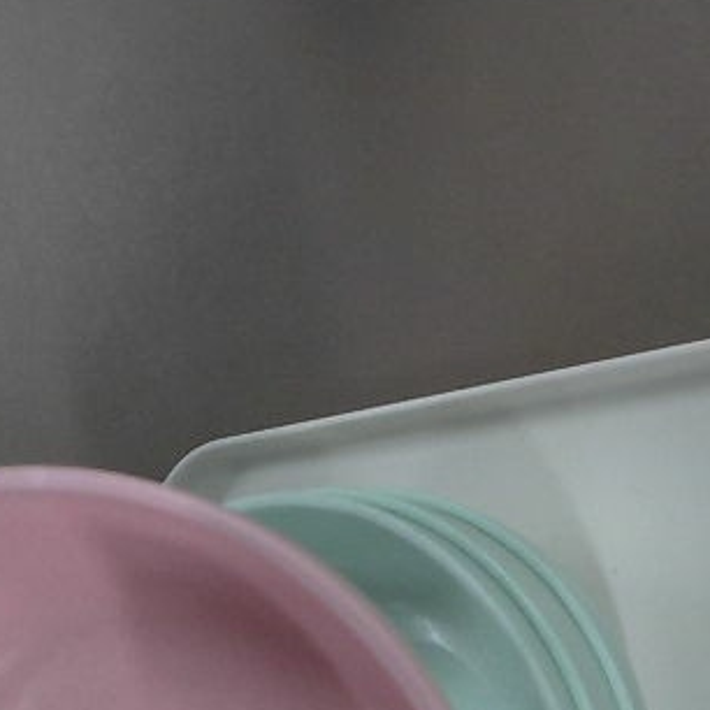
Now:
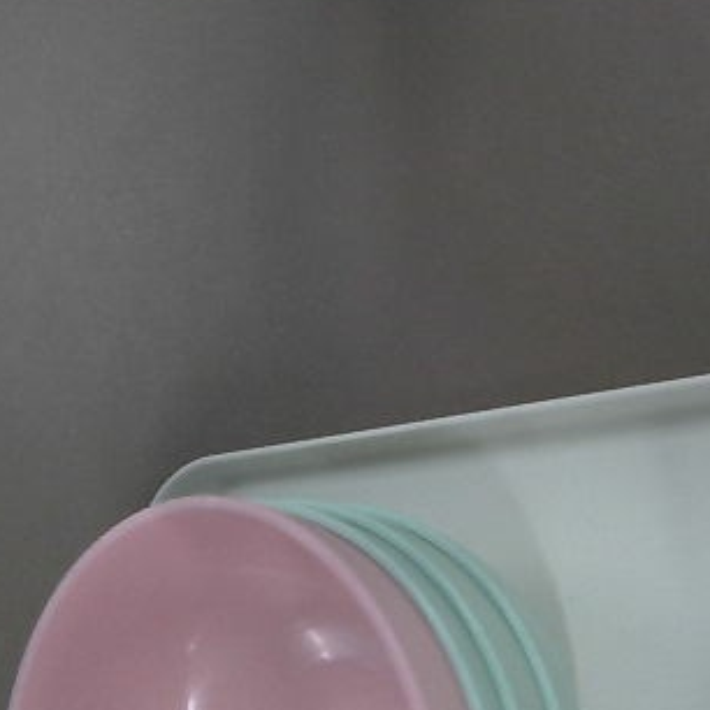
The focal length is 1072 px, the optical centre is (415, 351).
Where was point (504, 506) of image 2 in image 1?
[539, 478]
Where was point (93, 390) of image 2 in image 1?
[87, 376]
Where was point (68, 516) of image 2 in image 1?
hidden
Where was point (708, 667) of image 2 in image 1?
out of view
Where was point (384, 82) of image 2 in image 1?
[380, 33]
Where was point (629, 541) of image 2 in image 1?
[676, 509]
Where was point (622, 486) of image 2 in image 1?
[666, 451]
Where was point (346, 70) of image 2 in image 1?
[339, 22]
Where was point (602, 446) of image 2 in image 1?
[641, 410]
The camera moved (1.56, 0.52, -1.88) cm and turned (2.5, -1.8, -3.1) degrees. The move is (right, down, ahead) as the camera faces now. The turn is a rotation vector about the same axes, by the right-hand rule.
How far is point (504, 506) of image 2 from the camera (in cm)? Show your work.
Same point in image 1: (539, 478)
Lens distortion: small
Corrected for the turn = (539, 478) rotated by (-2.5, 1.8, 3.1) degrees = (566, 534)
Disparity in x = 566 - 504 = 62 px
Pixels from centre = 566 - 415 = 151 px
Depth = (focal length * move right - pixels from centre * move ahead) / disparity = (1072 * 1.56 - 151 * (-1.88)) / 62 = (1672.32 - (-283.88)) / 62 = 1956.2 / 62 = 31.6 cm
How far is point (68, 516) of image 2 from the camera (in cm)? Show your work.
Same point in image 1: hidden, so can't triangulate
Estimated depth: about 41.1 cm
